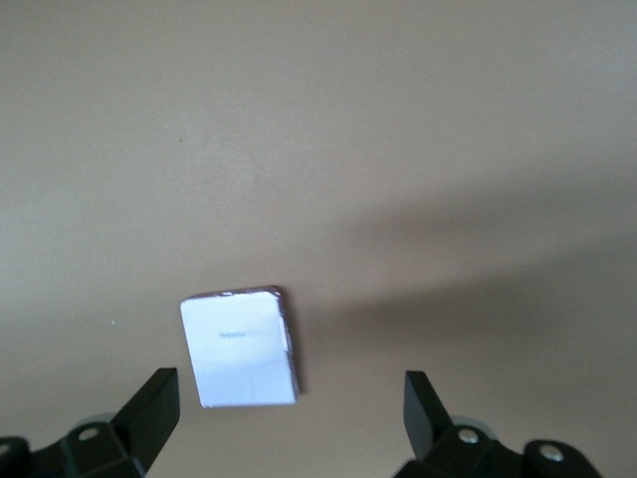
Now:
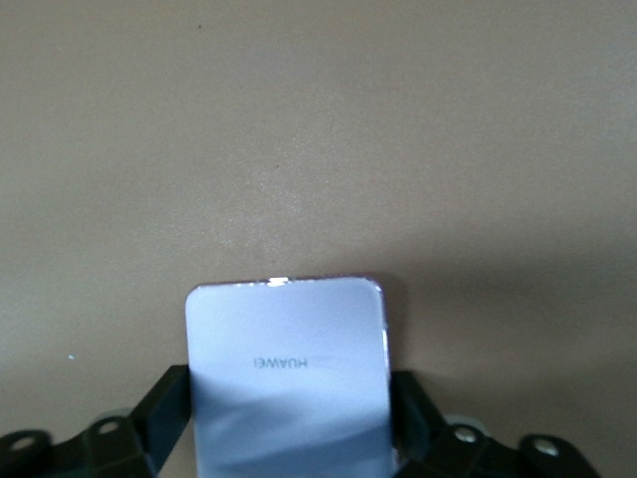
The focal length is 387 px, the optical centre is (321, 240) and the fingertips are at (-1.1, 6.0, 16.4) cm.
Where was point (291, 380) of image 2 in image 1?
[239, 344]
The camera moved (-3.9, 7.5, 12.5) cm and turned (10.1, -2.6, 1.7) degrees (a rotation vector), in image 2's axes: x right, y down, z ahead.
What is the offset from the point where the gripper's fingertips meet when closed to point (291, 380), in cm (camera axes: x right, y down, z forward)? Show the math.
Match in image 1: (239, 344)
Lens distortion: small
Corrected for the turn = (239, 344) rotated by (-10.1, 2.6, -1.7) degrees = (257, 423)
Shift in y = 423 - 380 = 43 px
Pixels from centre = 423 - 240 = 183 px
Depth = (focal length · move down - pixels from centre · move ahead) / shift = (387 · 7.5 - 183 · 12.5) / 43 = (2902.5 - 2287.5) / 43 = 615 / 43 = 14.3 cm
Right of the camera = (x - centre x) · depth / focal length = (291 - 321) · 14.3 / 387 = -1.1 cm
Down from the camera = (y - centre y) · depth / focal length = (380 - 240) · 14.3 / 387 = 5.2 cm
Offset = (right, down, depth) - fingertips = (-1.1, 5.2, 14.3) - (-1.1, 6.0, 16.4) = (0.0, -0.8, -2.1) cm
Between the fingers? maybe
